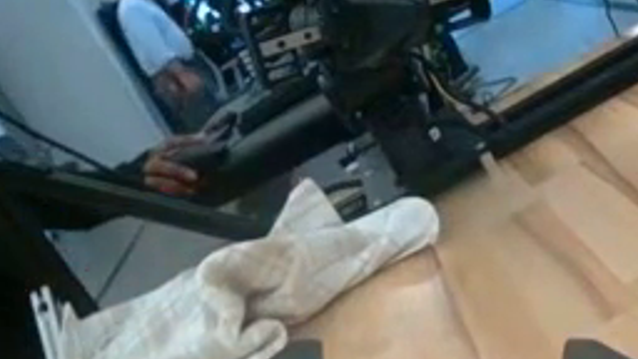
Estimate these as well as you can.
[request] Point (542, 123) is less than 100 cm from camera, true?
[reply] Yes.
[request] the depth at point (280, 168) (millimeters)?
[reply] 1146 mm.
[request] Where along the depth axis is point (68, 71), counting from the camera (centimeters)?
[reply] 519.9 cm.
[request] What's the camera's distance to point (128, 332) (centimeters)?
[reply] 74.7 cm.
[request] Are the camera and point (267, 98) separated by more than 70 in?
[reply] No.
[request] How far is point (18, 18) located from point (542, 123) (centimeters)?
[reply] 491.1 cm.
